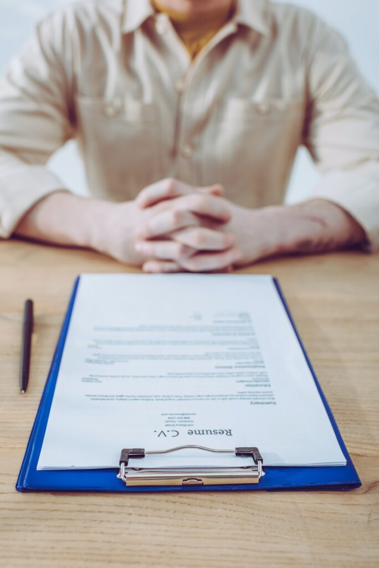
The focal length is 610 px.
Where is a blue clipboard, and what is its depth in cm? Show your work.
Position in the image: (115, 483)
Opposite edges: (30, 441), (353, 467)
Size in the image = sqrt((353 - 30)**2 + (467 - 441)**2) = 324 px
True size ~ 22.6 cm
Distance from the camera = focal length * true size / size in the image = 610 * 22.6 / 324 = 42.5 cm
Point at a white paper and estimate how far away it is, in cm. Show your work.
Position in the image: (183, 376)
Opposite edges: (60, 368), (314, 385)
Size in the image = sqrt((314 - 60)**2 + (385 - 368)**2) = 255 px
True size ~ 21.1 cm
Distance from the camera = focal length * true size / size in the image = 610 * 21.1 / 255 = 50.5 cm
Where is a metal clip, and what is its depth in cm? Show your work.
Position in the image: (190, 472)
Opposite edges: (119, 471), (262, 468)
Size in the image = sqrt((262 - 119)**2 + (471 - 468)**2) = 143 px
True size ~ 9.8 cm
Distance from the camera = focal length * true size / size in the image = 610 * 9.8 / 143 = 41.8 cm
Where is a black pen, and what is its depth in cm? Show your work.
Position in the image: (25, 345)
Opposite edges: (23, 393), (29, 300)
Size in the image = sqrt((29 - 23)**2 + (393 - 300)**2) = 93 px
True size ~ 8.2 cm
Distance from the camera = focal length * true size / size in the image = 610 * 8.2 / 93 = 53.8 cm
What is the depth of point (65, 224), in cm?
73.0
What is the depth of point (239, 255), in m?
0.690
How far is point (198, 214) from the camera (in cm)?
69.4
